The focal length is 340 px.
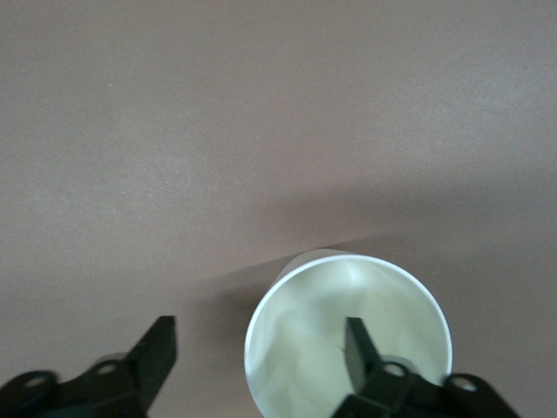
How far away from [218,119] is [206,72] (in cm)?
2.9

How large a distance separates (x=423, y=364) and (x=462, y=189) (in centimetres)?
11.5

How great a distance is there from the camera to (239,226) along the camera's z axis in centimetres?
20.5

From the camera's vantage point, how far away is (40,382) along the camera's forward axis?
103mm

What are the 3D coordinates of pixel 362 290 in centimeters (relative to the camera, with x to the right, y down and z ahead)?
(4.9, 4.7, 20.3)

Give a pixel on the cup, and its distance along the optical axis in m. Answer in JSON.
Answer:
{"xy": [305, 348], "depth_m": 0.196}

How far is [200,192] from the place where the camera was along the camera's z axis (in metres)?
0.20

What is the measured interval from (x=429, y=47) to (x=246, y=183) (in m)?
0.14

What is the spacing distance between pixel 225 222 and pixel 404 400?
137 millimetres

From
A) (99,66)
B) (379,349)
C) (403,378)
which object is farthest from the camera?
(99,66)

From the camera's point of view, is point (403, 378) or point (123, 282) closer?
point (403, 378)

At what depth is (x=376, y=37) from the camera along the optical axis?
202 mm

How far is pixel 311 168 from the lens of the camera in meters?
0.20

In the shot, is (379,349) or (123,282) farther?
(123,282)

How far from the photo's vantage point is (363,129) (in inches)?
8.02

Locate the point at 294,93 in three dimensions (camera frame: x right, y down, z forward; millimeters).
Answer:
(8, -72, 203)

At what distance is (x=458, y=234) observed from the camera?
20.7 centimetres

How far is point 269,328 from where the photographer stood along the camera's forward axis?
184 mm
